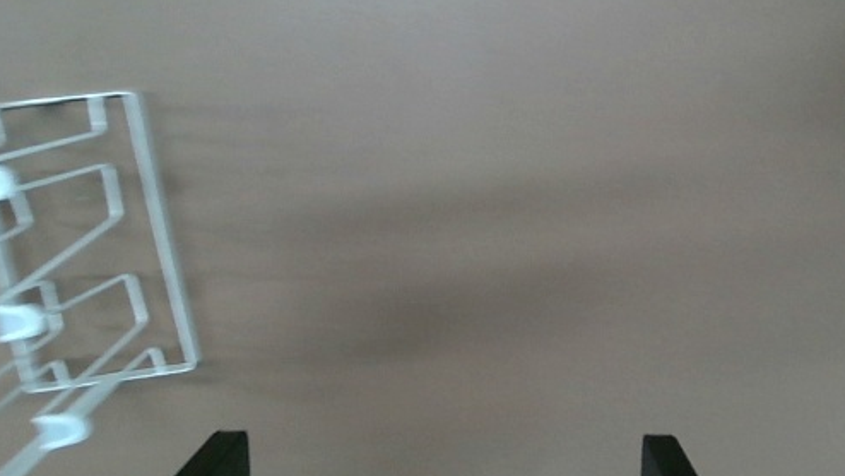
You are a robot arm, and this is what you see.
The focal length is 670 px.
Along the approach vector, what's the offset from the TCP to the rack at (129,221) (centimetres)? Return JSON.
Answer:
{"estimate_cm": 35.5}
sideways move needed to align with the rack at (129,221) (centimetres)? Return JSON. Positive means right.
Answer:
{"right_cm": -27.5}
